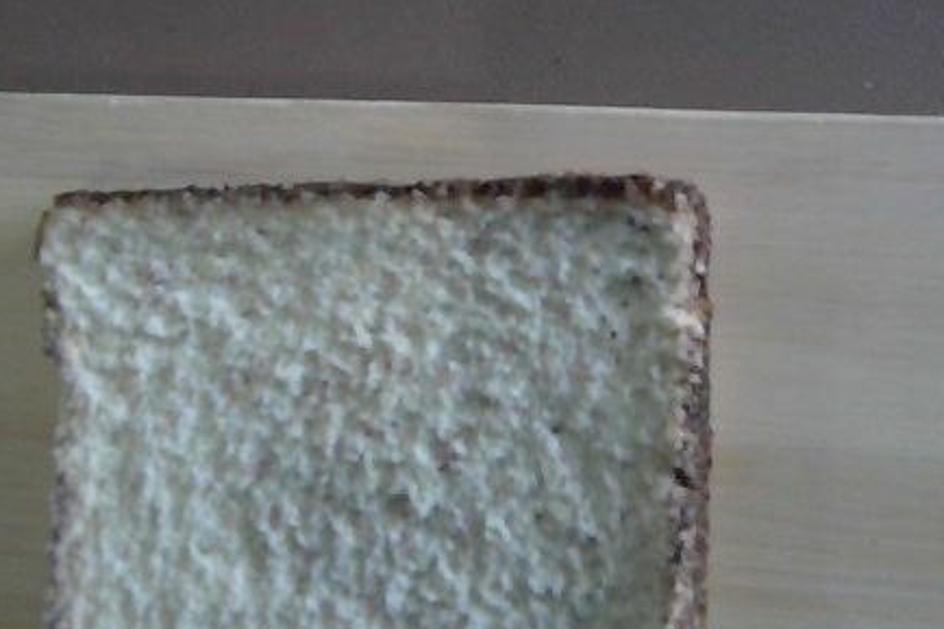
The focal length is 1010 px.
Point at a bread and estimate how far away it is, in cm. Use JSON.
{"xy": [283, 545], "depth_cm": 14.3}
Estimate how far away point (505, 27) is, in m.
0.189
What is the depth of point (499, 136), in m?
0.177
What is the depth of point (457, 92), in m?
0.189
